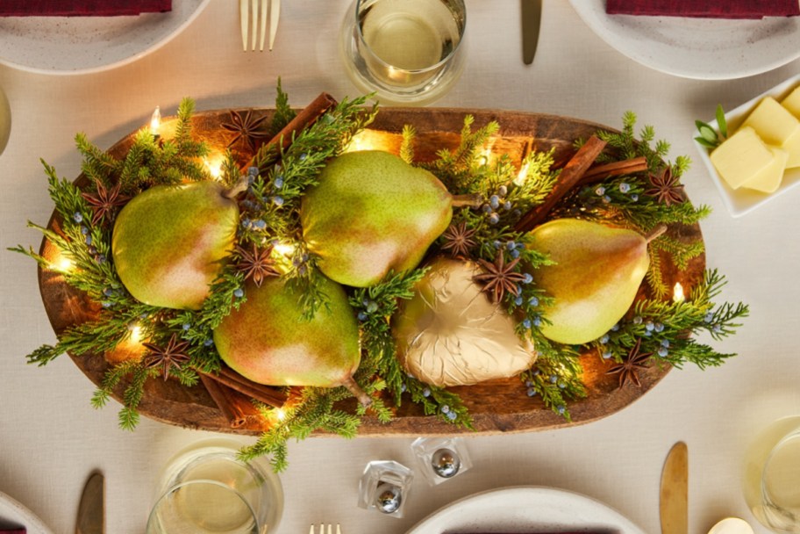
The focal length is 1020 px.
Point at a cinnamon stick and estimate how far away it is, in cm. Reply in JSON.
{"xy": [563, 183], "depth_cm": 66.2}
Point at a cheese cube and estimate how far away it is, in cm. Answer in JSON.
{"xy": [741, 157], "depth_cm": 68.8}
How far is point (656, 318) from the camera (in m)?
0.657
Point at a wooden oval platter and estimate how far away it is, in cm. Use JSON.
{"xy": [407, 419], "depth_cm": 64.8}
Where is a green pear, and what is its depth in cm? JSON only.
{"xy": [374, 217], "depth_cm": 60.4}
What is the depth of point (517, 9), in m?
0.723
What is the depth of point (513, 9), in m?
0.723
